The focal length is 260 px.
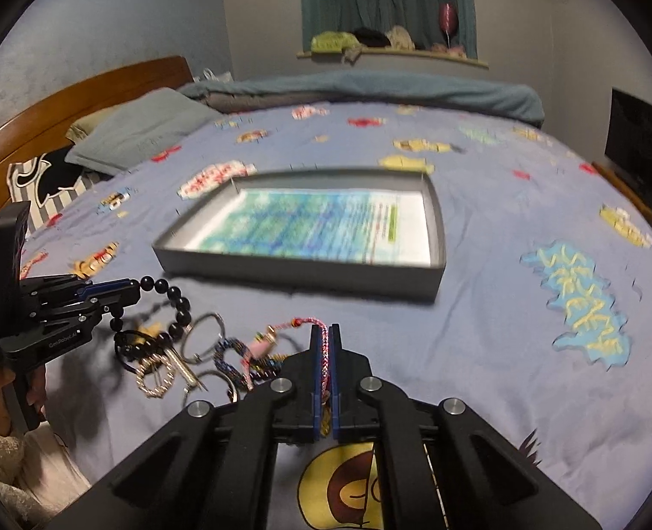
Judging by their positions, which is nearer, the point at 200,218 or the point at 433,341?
the point at 433,341

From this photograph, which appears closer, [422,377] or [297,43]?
[422,377]

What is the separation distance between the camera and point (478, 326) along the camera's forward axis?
0.171m

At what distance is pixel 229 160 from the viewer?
55.3 cm

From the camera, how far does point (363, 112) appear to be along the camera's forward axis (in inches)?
32.70

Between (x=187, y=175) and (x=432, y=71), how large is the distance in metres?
2.153

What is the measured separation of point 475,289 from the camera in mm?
199

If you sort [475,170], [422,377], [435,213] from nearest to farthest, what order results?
[422,377] < [435,213] < [475,170]

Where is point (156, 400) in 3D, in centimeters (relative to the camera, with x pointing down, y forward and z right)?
(10.7, 15.7, -13.4)

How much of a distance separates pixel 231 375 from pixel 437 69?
243.7 cm

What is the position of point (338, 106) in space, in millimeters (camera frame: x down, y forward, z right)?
(-659, 955, 54)

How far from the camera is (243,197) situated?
38.7 centimetres

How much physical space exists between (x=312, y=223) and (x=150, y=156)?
754 mm

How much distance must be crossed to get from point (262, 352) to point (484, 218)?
28.5 cm

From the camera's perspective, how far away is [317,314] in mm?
200

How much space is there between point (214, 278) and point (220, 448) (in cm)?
20.8

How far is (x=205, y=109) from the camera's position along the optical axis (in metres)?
1.055

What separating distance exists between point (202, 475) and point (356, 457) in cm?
10.6

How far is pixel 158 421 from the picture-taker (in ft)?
0.468

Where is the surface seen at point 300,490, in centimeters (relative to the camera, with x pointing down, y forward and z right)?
(12.5, 10.6, -1.4)

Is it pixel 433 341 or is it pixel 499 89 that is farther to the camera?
pixel 499 89

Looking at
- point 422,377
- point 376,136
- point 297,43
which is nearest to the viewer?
point 422,377

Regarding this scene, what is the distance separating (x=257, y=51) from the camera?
5.743 feet
